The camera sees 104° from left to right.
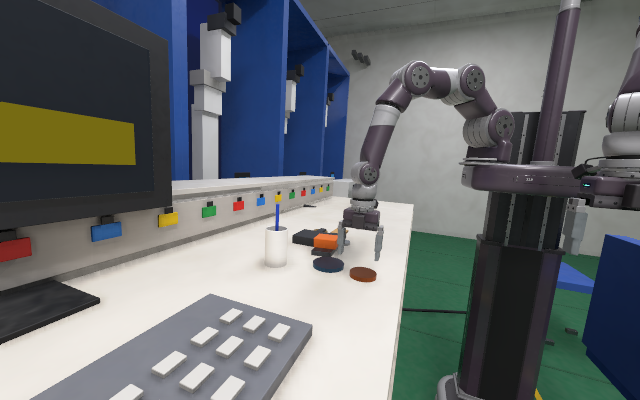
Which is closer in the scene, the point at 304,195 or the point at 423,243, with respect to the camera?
the point at 304,195

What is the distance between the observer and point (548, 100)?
0.769 metres

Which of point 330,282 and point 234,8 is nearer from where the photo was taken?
point 330,282

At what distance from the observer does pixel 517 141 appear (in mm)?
857

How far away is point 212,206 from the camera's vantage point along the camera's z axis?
96.6 cm

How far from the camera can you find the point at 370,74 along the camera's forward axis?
476.1cm

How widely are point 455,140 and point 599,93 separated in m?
1.923

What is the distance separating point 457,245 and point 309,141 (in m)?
2.869

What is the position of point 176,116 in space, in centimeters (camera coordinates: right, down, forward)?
(-75.9, -44.1, 131.3)

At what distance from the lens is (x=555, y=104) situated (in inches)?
29.87

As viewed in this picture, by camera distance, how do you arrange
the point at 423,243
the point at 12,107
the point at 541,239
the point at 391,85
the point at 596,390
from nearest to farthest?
the point at 12,107, the point at 391,85, the point at 541,239, the point at 596,390, the point at 423,243

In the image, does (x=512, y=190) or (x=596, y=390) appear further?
(x=596, y=390)

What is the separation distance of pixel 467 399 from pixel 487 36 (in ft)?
16.647

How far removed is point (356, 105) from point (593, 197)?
4.899 m

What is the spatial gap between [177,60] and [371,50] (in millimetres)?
4371

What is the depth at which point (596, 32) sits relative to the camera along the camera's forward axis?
357.0 centimetres

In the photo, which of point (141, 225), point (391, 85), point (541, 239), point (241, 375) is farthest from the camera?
point (541, 239)

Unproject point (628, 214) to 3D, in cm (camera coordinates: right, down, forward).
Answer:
(453.7, 21.3, 365.2)

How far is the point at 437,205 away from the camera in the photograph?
15.020 feet

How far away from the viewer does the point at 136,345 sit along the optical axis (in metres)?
0.373

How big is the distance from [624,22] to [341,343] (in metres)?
5.849

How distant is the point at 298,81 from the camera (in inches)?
110.10

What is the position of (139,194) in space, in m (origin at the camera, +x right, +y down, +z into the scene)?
(-0.473, -0.014, 0.651)
